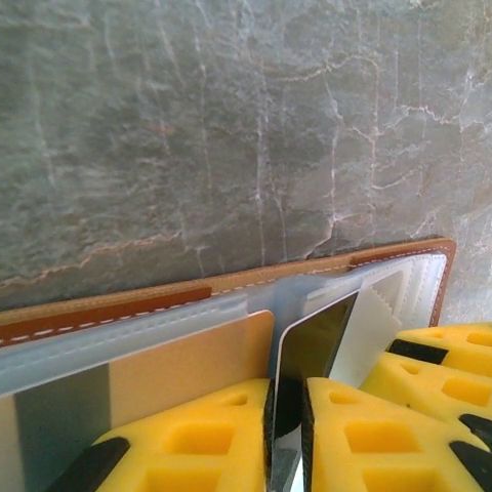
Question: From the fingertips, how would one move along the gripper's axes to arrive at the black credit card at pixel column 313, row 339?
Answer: 6 mm to the right; 13 mm up; 4 mm forward

